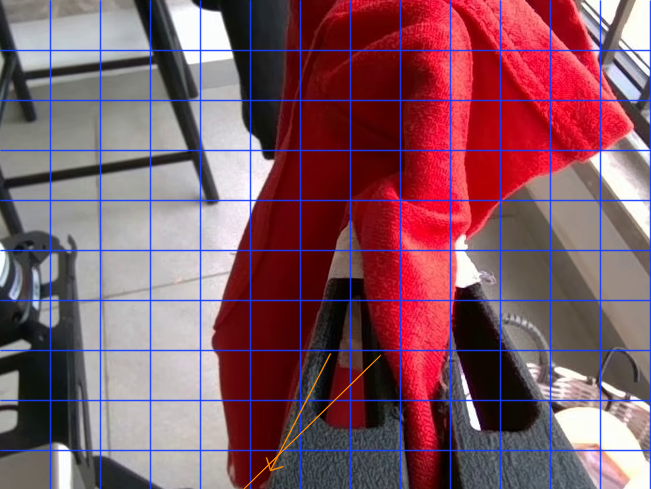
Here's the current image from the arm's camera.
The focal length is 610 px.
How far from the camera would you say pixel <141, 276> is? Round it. It's about 1.3 metres away.
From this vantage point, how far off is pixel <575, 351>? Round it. Its depth is about 1.0 metres.
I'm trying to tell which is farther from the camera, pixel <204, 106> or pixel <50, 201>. Looks like pixel <204, 106>.
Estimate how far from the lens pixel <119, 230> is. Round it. It's about 1.4 metres away.
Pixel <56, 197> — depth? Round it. It's roughly 1.4 metres from the lens.
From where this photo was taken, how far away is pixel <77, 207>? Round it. Maybe 1.4 metres.
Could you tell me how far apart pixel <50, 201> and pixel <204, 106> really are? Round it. approx 0.5 metres
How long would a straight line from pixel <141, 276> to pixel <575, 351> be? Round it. About 0.9 metres apart.
